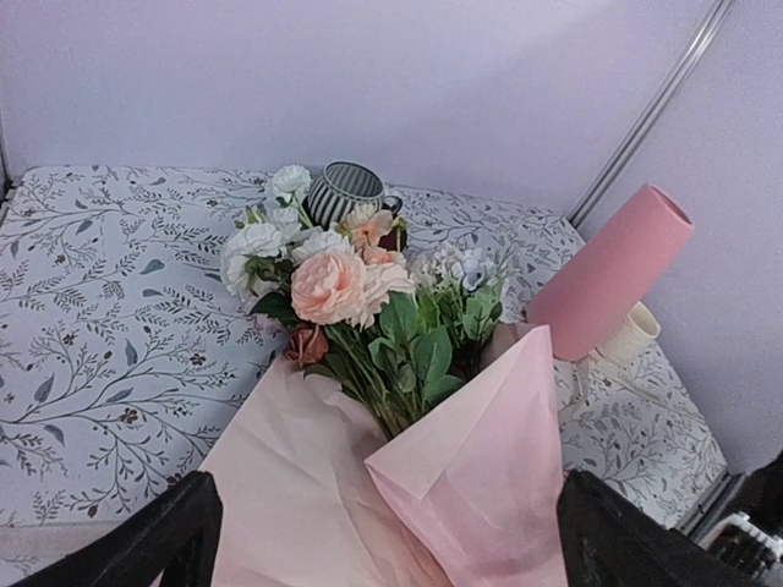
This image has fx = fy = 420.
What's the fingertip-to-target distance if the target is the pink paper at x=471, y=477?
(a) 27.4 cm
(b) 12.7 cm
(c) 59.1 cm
a
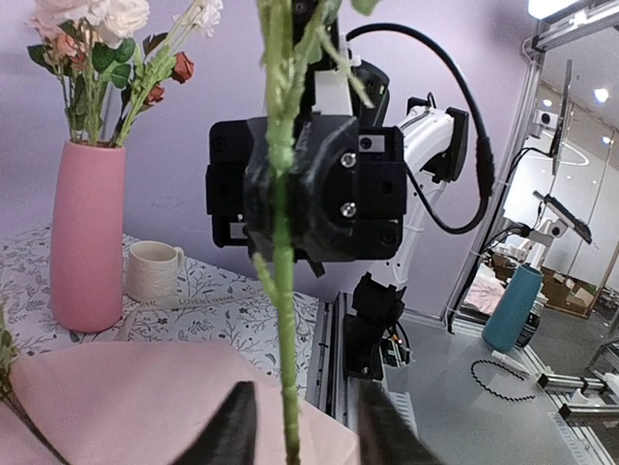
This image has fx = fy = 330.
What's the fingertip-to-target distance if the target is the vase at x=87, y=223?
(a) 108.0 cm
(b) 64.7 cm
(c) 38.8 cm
c
